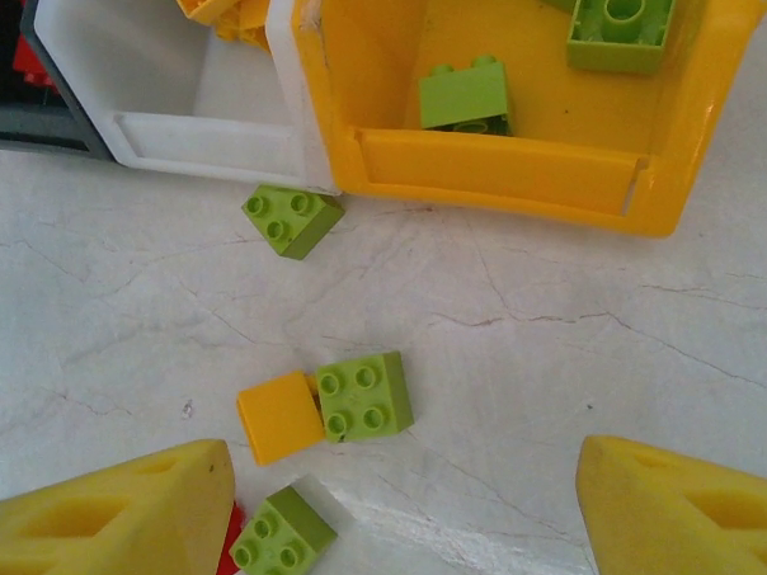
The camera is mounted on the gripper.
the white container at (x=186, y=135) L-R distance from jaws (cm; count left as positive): 9.1
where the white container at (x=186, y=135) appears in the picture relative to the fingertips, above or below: above
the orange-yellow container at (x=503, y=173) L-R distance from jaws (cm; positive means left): -3.4
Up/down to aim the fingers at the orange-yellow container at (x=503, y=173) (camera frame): up
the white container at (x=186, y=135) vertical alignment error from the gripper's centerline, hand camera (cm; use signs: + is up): 3.3
